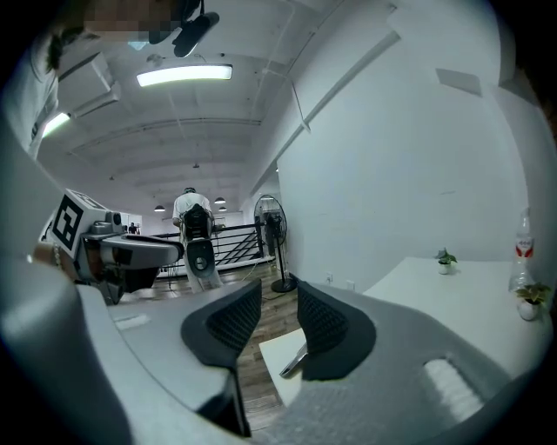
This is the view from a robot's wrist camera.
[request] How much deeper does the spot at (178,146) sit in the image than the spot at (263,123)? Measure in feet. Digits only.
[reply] 1.5
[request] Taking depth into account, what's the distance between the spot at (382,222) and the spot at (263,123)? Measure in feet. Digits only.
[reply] 9.5
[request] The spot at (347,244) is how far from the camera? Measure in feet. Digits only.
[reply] 3.4
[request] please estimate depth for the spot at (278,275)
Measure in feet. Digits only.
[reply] 7.6
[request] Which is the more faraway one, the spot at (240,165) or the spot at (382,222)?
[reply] spot at (240,165)
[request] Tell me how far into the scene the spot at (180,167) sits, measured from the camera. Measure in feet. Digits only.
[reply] 12.7
